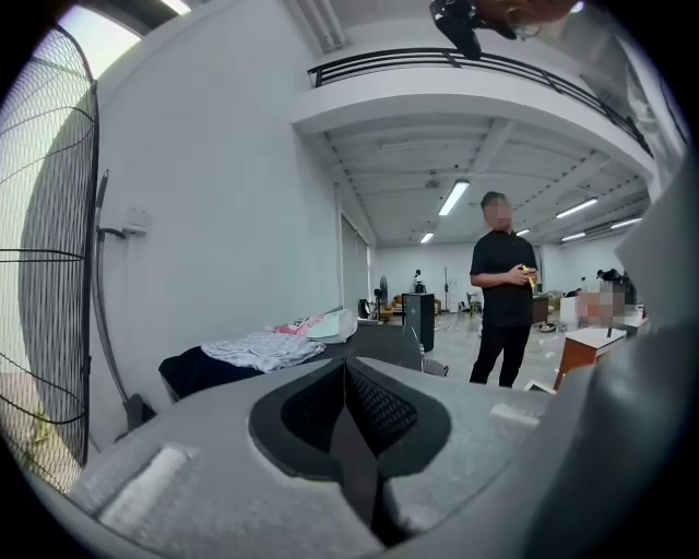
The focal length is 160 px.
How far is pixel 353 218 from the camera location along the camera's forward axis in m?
3.289

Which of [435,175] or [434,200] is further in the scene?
[434,200]

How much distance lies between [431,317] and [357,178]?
262.4cm

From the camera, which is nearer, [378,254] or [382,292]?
[382,292]

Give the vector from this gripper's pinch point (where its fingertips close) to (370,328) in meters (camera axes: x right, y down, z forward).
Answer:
(0.086, 0.134, 0.495)

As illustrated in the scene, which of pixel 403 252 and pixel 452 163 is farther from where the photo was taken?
pixel 403 252

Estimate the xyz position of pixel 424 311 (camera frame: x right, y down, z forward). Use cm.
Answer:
(132.7, 56.2, 261.5)

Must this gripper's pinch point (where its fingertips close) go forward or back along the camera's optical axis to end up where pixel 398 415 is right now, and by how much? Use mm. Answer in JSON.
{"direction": "back", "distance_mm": 49}

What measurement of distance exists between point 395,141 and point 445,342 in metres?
3.439

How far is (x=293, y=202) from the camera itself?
1.174m

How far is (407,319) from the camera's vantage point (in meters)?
2.884

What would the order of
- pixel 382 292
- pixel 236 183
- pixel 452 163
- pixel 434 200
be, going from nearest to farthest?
pixel 236 183 < pixel 452 163 < pixel 434 200 < pixel 382 292

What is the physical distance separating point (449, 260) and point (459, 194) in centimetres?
319.3

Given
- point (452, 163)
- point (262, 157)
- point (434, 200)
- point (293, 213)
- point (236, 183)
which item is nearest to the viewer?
point (236, 183)

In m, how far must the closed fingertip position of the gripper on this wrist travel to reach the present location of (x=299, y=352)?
0.292

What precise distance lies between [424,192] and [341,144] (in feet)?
5.977

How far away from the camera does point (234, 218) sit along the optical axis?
2.230 ft

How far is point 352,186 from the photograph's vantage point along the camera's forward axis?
2.548 m

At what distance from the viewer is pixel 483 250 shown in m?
0.931

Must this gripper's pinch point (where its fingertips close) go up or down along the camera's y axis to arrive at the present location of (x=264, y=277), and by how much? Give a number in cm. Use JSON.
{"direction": "up", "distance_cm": 5.7}

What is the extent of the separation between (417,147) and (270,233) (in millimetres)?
1998

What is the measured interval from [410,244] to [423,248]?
437mm

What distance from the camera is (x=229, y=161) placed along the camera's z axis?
610 millimetres

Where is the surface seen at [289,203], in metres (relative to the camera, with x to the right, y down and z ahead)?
(-0.414, -0.558, 1.134)

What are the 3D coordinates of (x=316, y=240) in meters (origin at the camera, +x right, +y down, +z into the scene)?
(-0.283, -0.363, 1.545)

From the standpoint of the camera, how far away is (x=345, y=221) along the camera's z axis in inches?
124.95

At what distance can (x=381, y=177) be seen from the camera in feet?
7.530
